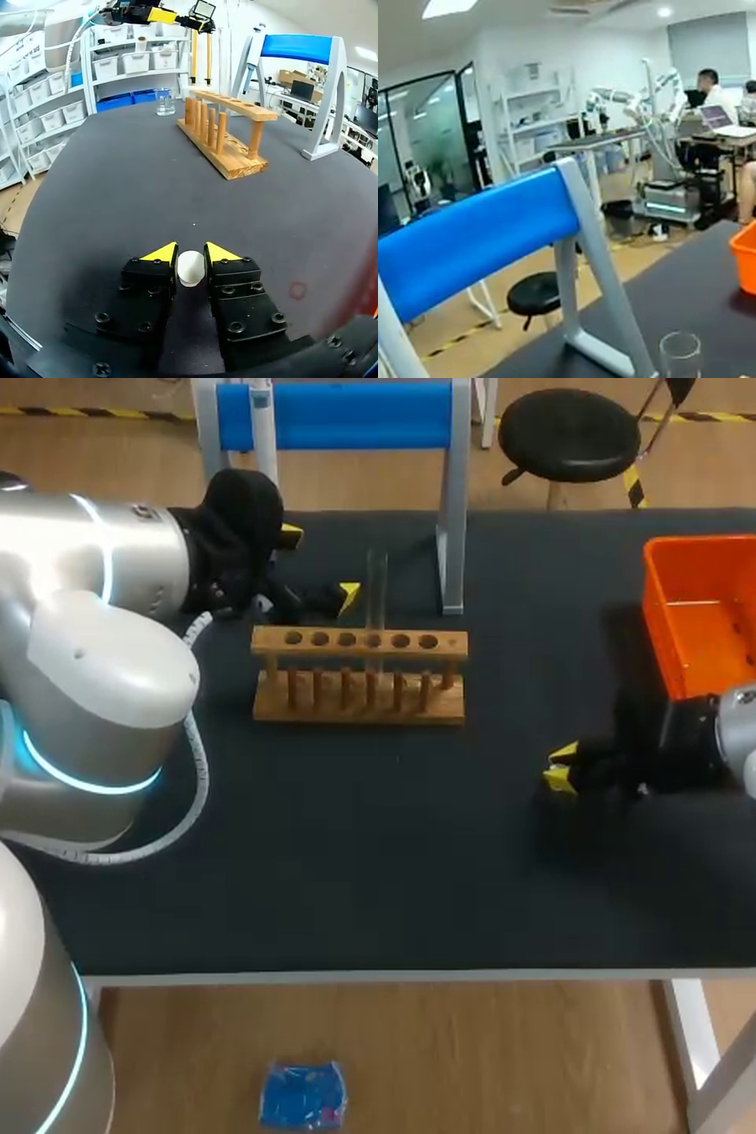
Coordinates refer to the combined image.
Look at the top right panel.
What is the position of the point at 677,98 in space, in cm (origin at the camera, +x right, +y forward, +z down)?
(98.7, 313.4, -89.7)

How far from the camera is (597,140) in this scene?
128.45 inches

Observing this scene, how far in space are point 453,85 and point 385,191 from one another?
4287 millimetres

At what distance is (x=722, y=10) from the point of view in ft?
15.585

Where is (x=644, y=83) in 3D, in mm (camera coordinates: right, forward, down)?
(1272, 5990, -1937)

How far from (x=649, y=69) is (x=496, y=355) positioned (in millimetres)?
2601

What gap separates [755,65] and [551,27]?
325.3cm

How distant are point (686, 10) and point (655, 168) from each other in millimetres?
3397

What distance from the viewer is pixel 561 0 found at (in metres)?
4.091

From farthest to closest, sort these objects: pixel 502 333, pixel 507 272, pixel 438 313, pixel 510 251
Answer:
pixel 507 272, pixel 438 313, pixel 502 333, pixel 510 251

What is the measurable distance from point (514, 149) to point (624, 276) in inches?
111.97

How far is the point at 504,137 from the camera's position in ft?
15.740

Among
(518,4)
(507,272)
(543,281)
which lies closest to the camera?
(543,281)

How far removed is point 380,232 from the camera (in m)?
1.849

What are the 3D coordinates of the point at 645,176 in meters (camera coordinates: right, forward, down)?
(1.029, 4.496, -0.168)

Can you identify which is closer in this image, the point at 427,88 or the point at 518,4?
the point at 518,4

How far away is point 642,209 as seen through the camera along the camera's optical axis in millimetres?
2971

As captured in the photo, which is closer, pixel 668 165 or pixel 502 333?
pixel 502 333

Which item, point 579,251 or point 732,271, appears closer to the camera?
point 732,271

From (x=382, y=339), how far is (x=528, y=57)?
5.122 metres

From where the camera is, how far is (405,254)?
26.3 centimetres

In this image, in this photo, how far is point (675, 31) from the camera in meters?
5.867

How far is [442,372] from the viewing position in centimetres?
164.4
